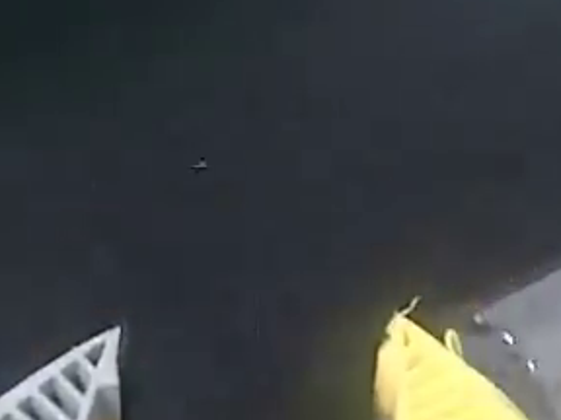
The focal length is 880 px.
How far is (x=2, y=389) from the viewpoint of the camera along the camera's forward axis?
216 mm

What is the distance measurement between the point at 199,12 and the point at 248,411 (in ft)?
0.527

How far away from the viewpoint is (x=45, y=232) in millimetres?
249

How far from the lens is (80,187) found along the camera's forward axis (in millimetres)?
261

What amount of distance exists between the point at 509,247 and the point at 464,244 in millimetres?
13

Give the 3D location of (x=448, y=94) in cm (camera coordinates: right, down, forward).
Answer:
(5.8, -4.0, 30.9)

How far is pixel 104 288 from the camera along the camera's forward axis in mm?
239

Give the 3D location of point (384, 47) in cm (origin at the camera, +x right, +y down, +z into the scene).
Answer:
(3.8, -5.9, 32.2)

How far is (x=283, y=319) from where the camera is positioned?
0.788 ft

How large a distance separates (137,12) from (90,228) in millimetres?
102

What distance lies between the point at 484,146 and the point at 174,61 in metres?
0.108

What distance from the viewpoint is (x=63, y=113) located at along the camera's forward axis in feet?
0.919

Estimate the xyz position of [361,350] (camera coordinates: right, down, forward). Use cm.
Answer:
(2.1, 3.8, 23.7)

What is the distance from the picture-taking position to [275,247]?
0.256 meters

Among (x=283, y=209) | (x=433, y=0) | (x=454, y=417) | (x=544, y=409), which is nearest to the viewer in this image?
(x=454, y=417)

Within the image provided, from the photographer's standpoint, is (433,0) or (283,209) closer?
(283,209)

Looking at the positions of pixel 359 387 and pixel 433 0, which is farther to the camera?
pixel 433 0

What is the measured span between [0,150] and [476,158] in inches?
5.94

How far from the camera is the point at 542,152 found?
29.5cm

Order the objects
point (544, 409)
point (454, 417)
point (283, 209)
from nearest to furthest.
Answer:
1. point (454, 417)
2. point (544, 409)
3. point (283, 209)

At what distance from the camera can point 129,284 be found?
24.1cm

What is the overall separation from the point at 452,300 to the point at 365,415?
1.82 inches
